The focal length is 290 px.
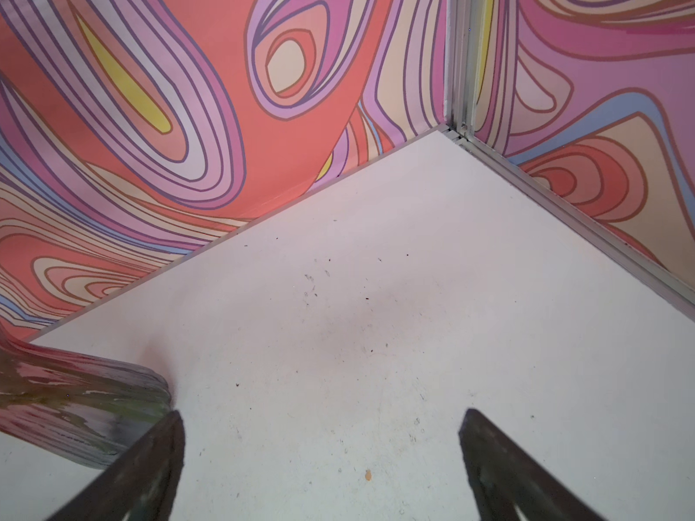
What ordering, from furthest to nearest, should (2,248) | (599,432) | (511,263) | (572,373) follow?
1. (2,248)
2. (511,263)
3. (572,373)
4. (599,432)

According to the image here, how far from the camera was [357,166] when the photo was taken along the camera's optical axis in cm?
55.2

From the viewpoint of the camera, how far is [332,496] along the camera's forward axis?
26.3 cm

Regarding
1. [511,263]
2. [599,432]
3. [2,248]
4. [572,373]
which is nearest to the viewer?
[599,432]

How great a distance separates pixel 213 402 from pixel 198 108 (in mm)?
372

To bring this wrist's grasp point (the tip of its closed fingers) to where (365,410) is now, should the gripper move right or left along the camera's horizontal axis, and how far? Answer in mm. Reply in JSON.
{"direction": "right", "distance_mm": 28}

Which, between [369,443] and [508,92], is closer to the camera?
[369,443]

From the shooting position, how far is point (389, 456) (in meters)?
0.27

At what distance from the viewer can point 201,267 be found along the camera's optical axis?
1.555ft

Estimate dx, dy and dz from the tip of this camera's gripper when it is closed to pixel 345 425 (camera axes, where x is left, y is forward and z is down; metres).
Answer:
(-0.008, 0.201, 0.105)

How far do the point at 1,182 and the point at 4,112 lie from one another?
0.10 metres

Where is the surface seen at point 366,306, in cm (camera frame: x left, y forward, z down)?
(-2.0, 36.3, 5.3)

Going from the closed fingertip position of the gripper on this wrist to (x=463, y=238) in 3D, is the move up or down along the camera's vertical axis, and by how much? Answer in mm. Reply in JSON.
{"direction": "up", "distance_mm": 76}

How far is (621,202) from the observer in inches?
14.58

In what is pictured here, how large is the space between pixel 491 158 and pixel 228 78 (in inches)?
17.32

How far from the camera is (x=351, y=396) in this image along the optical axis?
309 millimetres

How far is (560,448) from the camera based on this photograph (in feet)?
0.84

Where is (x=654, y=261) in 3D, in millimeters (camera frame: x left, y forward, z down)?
(-342, 368, 1)

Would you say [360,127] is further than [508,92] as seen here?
Yes

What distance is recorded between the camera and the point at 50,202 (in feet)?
1.28

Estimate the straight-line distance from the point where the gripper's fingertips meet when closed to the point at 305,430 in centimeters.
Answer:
23.7

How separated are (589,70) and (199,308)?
1.812 ft

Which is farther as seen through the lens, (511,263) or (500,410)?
(511,263)

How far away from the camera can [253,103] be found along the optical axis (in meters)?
0.42

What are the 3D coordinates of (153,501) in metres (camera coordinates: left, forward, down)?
(0.053, 0.074, 0.061)

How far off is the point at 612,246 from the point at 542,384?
216 mm

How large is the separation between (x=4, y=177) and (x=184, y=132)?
9.69 inches
